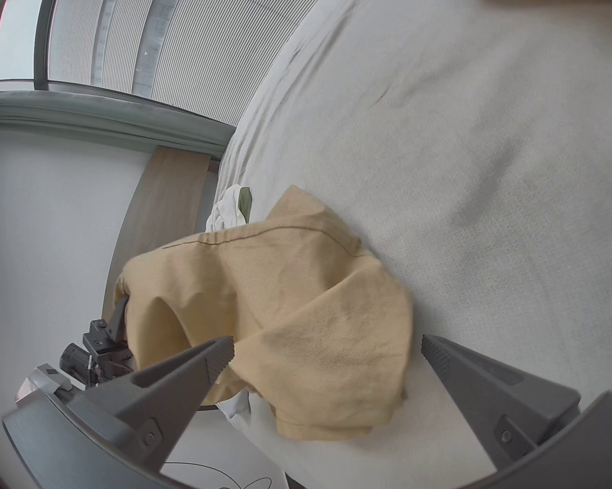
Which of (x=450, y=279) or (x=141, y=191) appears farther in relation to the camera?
(x=141, y=191)

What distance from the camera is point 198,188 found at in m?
1.161

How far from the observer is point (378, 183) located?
0.167 m

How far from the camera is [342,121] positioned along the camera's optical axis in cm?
22.2

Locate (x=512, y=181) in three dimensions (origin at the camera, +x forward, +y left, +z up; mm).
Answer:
(76, -114, 34)

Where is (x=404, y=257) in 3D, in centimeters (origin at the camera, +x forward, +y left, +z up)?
(13.8, -7.2, -1.0)

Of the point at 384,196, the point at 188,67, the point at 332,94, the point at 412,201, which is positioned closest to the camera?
the point at 412,201

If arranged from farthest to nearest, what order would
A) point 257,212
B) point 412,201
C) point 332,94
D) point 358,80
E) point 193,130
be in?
point 193,130 > point 257,212 > point 332,94 > point 358,80 > point 412,201

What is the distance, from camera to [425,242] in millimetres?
124

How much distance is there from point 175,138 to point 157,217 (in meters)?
0.546

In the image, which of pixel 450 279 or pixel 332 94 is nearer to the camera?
pixel 450 279

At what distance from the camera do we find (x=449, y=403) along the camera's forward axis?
0.088m

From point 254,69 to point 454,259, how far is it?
51.97 inches

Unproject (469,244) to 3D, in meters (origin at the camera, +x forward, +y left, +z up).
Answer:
(0.099, -0.097, -0.001)

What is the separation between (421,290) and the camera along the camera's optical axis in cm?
12.3

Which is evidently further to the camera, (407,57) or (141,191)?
(141,191)

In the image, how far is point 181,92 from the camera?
0.949 meters

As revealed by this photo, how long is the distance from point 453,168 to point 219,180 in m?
1.295

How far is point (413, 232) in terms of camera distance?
13.3 centimetres

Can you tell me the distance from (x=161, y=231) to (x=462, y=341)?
121.4cm

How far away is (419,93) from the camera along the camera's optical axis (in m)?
0.132

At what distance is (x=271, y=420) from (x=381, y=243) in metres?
0.339

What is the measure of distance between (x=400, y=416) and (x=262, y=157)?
534mm
